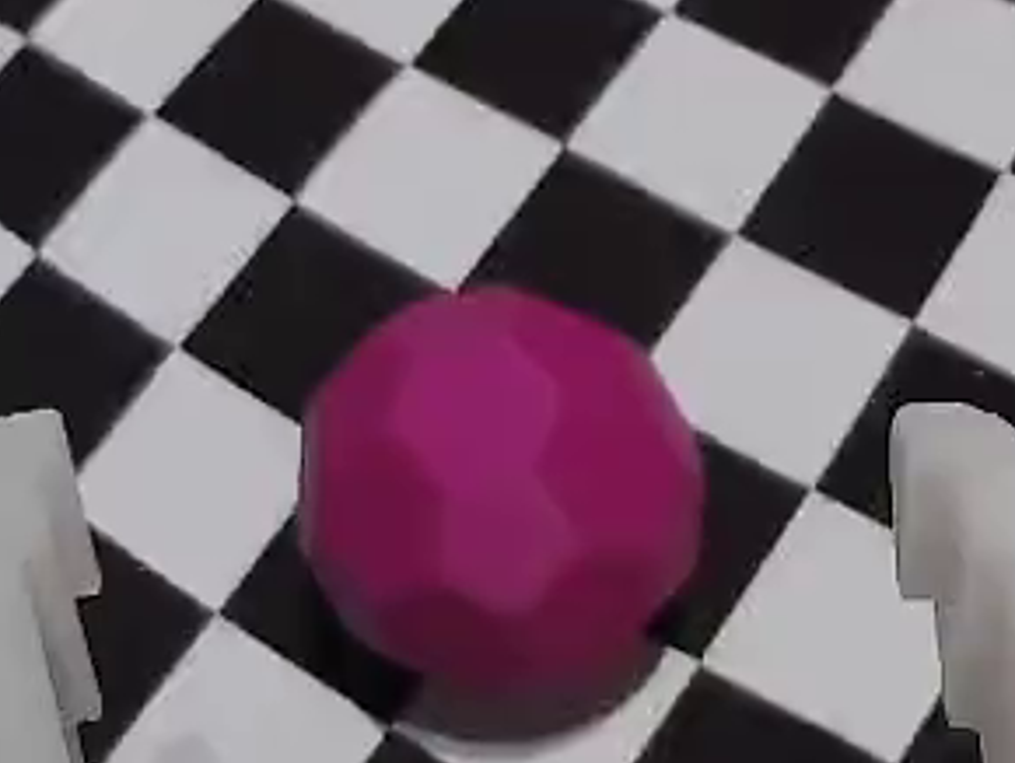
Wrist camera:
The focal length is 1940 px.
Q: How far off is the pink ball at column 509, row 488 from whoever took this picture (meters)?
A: 0.143
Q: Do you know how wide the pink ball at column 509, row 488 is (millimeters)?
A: 33
